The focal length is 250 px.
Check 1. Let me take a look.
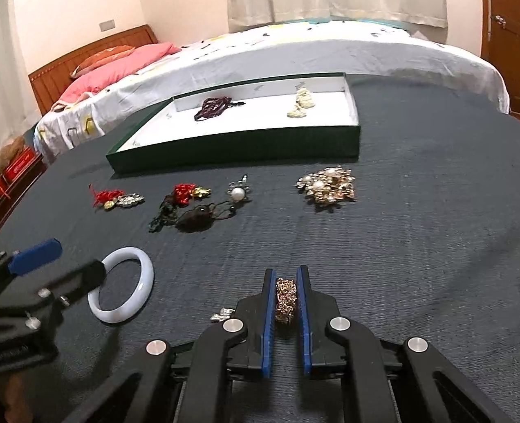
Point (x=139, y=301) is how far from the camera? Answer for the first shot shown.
about 16 centimeters

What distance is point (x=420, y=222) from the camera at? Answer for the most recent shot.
about 16 centimeters

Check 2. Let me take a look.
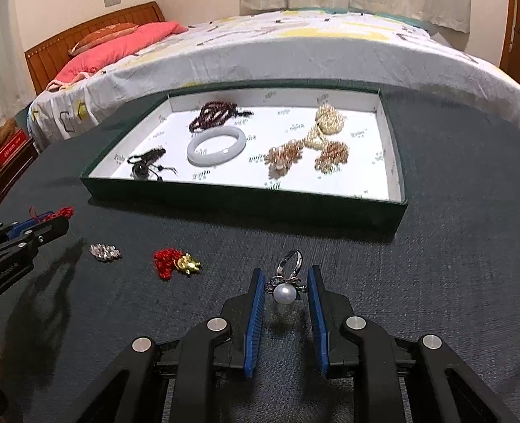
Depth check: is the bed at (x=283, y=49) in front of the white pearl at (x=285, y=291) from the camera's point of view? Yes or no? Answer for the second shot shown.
no

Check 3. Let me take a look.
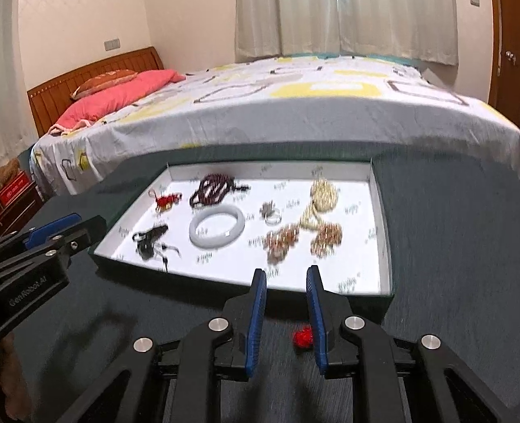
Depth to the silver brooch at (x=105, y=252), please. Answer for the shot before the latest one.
about 19 centimeters

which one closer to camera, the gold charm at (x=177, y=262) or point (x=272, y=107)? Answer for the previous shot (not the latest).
the gold charm at (x=177, y=262)

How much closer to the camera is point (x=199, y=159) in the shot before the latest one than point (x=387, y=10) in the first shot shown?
89 centimeters

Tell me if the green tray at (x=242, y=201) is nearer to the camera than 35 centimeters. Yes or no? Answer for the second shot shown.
yes

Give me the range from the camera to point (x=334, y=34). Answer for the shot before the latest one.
about 42 centimeters

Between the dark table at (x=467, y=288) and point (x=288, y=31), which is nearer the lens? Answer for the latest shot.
the dark table at (x=467, y=288)

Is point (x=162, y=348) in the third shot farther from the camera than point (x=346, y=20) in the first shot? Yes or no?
no

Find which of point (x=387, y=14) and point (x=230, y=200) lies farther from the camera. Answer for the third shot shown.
point (x=387, y=14)

